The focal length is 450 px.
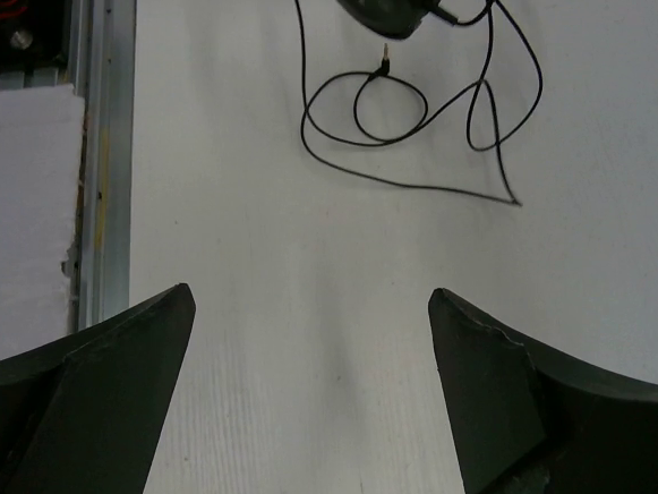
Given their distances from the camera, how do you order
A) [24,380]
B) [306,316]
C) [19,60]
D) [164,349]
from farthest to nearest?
[19,60] > [306,316] > [164,349] > [24,380]

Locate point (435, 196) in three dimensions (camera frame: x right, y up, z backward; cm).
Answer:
(8.4, 4.0, -35.2)

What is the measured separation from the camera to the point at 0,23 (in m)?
0.399

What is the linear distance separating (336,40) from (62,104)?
247mm

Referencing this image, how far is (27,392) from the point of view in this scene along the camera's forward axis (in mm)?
67

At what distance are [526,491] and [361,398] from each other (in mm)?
233

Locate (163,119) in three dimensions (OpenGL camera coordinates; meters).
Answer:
(-0.140, 0.108, -0.375)

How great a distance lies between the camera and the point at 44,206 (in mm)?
351

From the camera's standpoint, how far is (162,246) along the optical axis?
342mm

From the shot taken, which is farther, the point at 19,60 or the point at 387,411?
the point at 19,60

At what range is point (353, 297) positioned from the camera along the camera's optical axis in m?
0.328

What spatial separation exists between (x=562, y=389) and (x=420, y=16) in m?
0.205

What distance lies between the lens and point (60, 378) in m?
0.075

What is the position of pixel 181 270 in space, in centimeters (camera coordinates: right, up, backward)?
(-11.2, -1.8, -33.6)

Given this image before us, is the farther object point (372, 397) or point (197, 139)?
point (197, 139)

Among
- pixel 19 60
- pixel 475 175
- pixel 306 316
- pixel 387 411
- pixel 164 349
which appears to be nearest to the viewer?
pixel 164 349

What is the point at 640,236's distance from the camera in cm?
33.9

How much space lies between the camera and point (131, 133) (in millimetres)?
375

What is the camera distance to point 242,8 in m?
0.410

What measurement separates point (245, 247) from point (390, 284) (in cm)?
11.4

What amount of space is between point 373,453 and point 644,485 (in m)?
0.263

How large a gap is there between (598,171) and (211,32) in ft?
1.166

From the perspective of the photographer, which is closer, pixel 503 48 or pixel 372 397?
pixel 372 397
